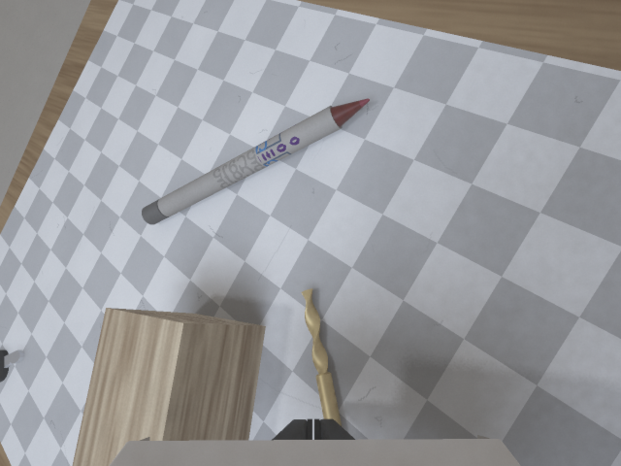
Question: Do you know how far the fingertips are from the marker?
Answer: 12.4 centimetres

Question: Do you know how far the fingertips are from the key?
Answer: 25.5 centimetres

Question: Do you know how far the fingertips are from the block?
Answer: 5.5 centimetres

Question: Do you know how far the fingertips are from the drill bit?
Answer: 2.8 centimetres

